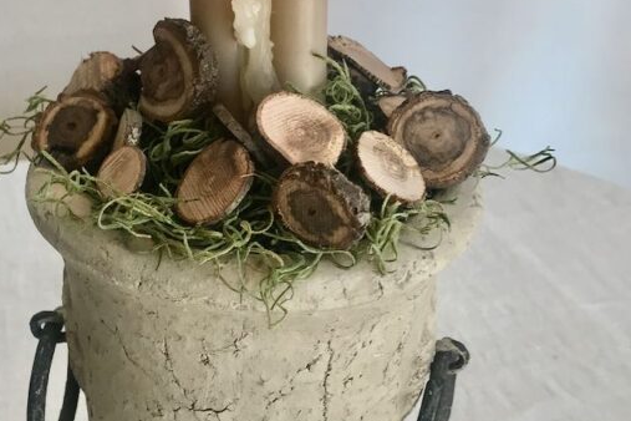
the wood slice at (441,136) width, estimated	4 centimetres.
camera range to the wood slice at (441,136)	64 centimetres.
